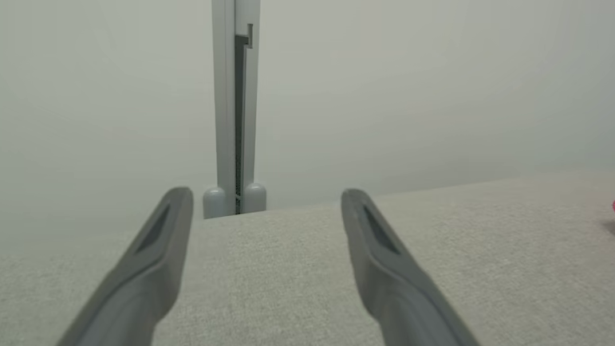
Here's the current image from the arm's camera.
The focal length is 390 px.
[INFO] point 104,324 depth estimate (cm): 6.3
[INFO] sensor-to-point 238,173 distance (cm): 66.3
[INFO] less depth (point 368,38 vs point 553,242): point 553,242
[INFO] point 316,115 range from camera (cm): 64.7
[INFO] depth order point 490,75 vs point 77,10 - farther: point 490,75
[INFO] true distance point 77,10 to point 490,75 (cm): 66.8
